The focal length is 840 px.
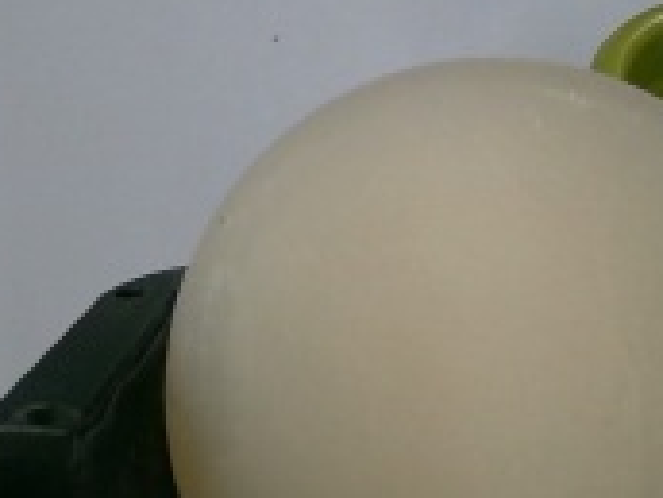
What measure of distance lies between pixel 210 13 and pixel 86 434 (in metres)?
0.189

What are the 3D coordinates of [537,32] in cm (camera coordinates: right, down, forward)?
(5.5, -5.8, 22.0)

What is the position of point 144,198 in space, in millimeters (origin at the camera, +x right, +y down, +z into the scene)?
(-49, -13, 226)

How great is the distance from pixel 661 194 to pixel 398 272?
22 millimetres

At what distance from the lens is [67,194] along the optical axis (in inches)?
9.04

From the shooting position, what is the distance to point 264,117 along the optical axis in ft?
0.742

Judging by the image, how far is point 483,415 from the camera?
6.3 cm

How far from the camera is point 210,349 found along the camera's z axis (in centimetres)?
7.5

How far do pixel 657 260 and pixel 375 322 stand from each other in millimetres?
23

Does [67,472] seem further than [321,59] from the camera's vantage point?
No

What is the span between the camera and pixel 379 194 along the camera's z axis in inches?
2.76

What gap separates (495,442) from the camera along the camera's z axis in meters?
0.062

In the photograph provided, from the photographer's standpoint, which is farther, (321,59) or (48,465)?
(321,59)

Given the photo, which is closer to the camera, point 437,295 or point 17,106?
point 437,295

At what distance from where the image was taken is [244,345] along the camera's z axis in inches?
2.84

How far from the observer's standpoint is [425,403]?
0.210ft

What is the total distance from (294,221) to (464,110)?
1.7cm

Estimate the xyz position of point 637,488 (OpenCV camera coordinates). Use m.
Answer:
(0.023, 0.018, 0.061)

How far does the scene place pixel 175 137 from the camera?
22.9 centimetres
